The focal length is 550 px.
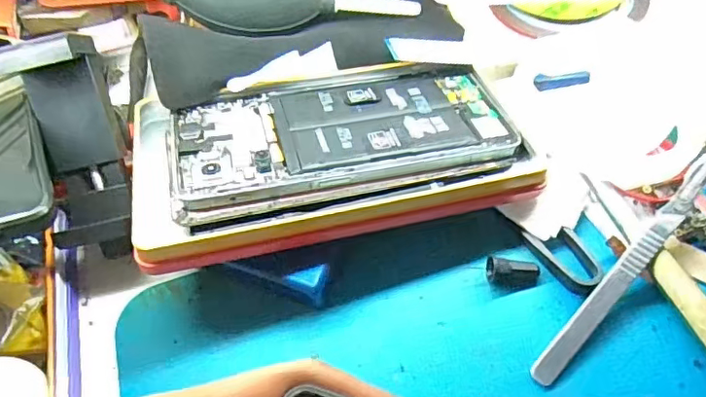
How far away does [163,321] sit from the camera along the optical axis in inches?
9.40

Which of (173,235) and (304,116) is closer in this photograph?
(173,235)

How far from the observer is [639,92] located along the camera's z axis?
11.04 inches

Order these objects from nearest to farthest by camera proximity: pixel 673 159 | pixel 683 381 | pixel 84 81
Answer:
pixel 683 381
pixel 84 81
pixel 673 159

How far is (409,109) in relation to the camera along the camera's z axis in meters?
0.270

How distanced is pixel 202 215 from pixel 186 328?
5.2cm

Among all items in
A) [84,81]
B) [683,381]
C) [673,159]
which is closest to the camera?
[683,381]

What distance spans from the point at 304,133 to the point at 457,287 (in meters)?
0.099

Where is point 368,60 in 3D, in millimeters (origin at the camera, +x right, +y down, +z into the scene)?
(8, -74, 295)

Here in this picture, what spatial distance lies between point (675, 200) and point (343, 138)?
147 millimetres

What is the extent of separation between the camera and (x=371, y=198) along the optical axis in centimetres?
23.9

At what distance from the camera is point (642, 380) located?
212 millimetres

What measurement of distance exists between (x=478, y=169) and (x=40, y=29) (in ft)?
0.837

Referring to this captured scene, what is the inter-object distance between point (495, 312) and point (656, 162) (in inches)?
4.40

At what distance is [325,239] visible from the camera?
235mm

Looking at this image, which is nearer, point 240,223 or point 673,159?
point 240,223

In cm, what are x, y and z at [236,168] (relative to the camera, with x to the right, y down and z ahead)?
(-5.1, -1.3, 23.8)

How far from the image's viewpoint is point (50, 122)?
0.775 feet

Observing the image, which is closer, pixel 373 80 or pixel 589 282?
pixel 589 282

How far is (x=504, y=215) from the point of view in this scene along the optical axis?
0.247 metres

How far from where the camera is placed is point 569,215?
0.246 metres

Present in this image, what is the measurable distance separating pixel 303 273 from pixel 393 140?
74 millimetres

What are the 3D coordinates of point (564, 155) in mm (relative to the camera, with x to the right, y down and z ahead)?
(104, -21, 267)
